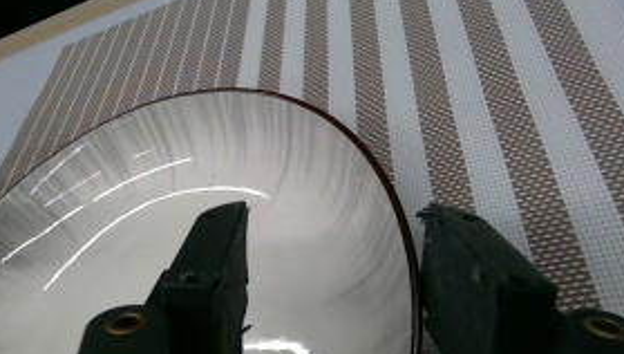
Which is the more distant of the surface at (515,294) and the surface at (457,222)?
surface at (457,222)
Which is the more distant of the surface at (392,299) and the surface at (365,184)?
surface at (365,184)
Which is the more distant of the surface at (126,323) and the surface at (414,117)?
surface at (414,117)
I want to know how far the surface at (553,101) is from the camera. Measure in cm. A rough figure will do. Just the number.
16
What's the 3D distance the surface at (365,184) to the surface at (392,299)? Measure in cm. A rough figure will do. Just the number.
3
Could you work out the distance between the surface at (515,294) and the surface at (457,222)? Measure in cm. A rough figure will do. Just the number.
2
